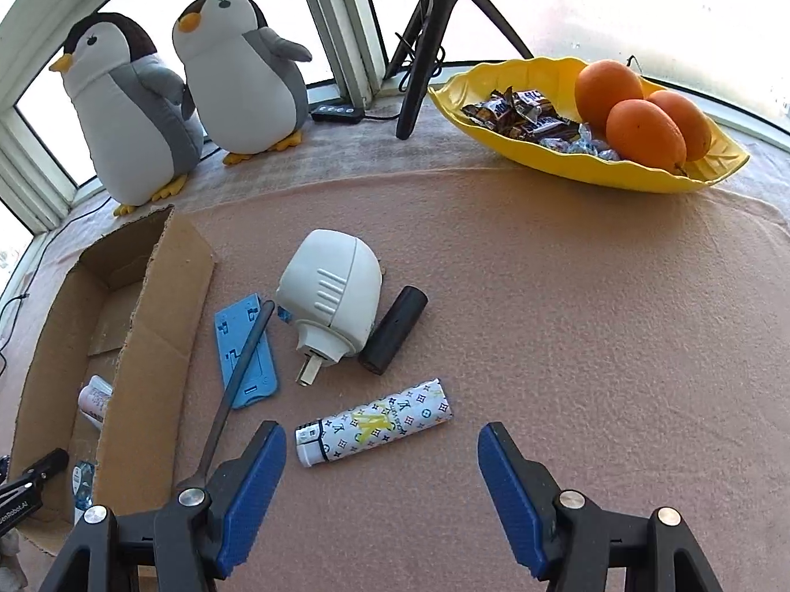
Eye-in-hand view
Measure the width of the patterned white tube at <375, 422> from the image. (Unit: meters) 0.022 meters
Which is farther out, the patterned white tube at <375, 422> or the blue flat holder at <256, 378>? the blue flat holder
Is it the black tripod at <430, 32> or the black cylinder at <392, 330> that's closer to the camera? the black cylinder
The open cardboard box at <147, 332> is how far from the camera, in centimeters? 18.4 centimeters
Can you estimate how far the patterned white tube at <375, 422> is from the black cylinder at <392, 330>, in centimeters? 5.1 centimeters
